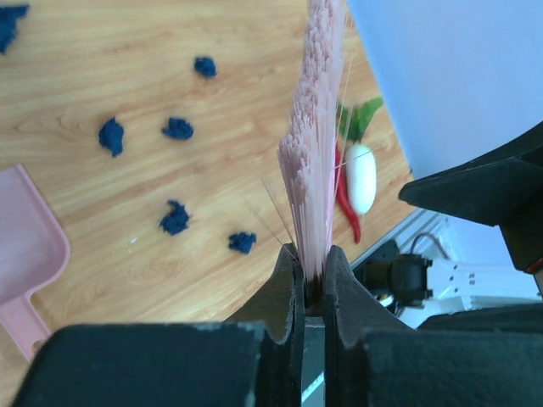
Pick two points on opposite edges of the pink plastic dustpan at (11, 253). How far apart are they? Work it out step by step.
Actual size ≈ 17.3 cm
Edges: (11, 168), (11, 335)
Size in the image = 335 − 168 = 167 px
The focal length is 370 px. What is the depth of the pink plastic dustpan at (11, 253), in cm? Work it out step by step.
Distance = focal length × actual size ÷ size in the image = 370 × 17.3 ÷ 167 = 38.3 cm
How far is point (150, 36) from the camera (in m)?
0.496
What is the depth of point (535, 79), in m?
0.657
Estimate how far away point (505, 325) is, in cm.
15.7
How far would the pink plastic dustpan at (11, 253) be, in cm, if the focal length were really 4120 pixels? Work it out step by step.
Distance = focal length × actual size ÷ size in the image = 4120 × 17.3 ÷ 167 = 426.8 cm
